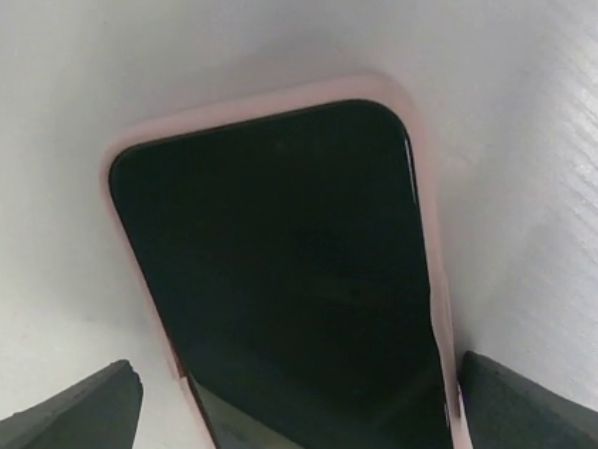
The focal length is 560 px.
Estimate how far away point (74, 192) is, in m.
0.14
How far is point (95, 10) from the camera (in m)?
0.12
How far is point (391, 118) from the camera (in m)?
0.11
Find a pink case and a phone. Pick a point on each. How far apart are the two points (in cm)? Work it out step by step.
Pink case: at (367, 87), depth ≈ 11.2 cm
Phone: at (276, 212), depth ≈ 12.3 cm
Difference in the image plane ≈ 3.0 cm
Depth difference = 12.3 - 11.2 = 1.1 cm
Distance = √(difference in the image plane² + depth difference²) = √(3.0² + 1.1²) = 3.2 cm
